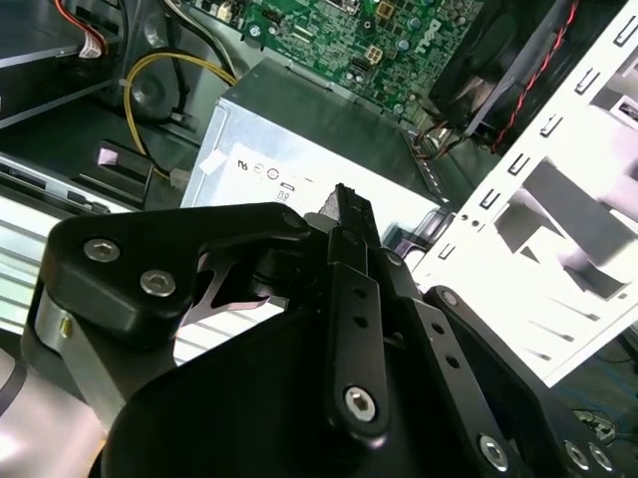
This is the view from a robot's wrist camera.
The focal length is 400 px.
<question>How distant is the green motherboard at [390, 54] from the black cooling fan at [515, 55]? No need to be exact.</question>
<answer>A straight line from the black cooling fan at [515, 55] to the green motherboard at [390, 54] would be 0.13 m long.</answer>
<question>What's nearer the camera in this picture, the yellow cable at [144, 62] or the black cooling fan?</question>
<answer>Of the two, the yellow cable at [144, 62] and the black cooling fan, the one nearest the camera is the black cooling fan.</answer>
